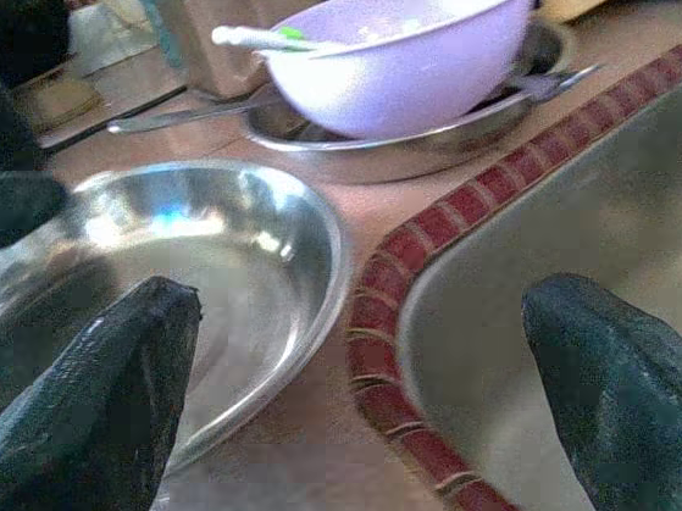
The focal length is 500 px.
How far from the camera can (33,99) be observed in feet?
1.650

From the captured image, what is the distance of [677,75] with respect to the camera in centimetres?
24.9

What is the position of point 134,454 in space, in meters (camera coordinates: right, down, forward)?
(-0.028, 0.027, 0.066)

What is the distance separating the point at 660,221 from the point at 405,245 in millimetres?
173

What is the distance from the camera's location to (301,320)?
16.8 centimetres

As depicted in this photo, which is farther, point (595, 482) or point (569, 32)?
point (569, 32)

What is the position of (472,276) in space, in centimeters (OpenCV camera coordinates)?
(5.4, 0.8, 20.4)

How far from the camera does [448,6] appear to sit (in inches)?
10.99

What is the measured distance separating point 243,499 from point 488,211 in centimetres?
14.3

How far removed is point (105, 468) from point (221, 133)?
1.064 ft

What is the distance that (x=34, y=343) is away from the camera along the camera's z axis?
0.185m

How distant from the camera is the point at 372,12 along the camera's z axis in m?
0.293

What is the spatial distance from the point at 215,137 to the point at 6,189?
19.1 centimetres

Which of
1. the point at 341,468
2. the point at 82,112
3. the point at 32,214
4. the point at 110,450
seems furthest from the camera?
the point at 82,112

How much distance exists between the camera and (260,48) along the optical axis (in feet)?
0.698

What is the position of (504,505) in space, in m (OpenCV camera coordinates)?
(0.039, 0.060, 0.117)

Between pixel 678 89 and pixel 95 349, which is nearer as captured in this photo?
pixel 95 349

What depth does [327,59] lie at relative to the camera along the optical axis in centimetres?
20.9

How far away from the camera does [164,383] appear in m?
0.077

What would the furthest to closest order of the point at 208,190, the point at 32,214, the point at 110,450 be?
the point at 208,190, the point at 32,214, the point at 110,450

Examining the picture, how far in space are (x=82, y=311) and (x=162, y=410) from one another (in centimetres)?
14.3

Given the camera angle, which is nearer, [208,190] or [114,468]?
[114,468]
